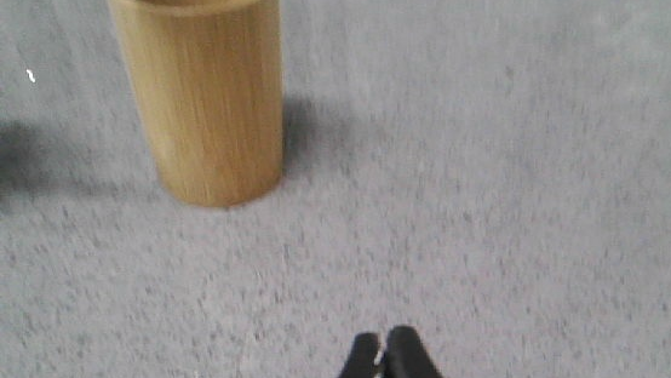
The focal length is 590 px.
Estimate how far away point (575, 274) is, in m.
0.355
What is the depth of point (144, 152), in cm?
38.9
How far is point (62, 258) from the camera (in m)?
0.327
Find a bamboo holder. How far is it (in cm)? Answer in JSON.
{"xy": [200, 70], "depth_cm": 28.9}
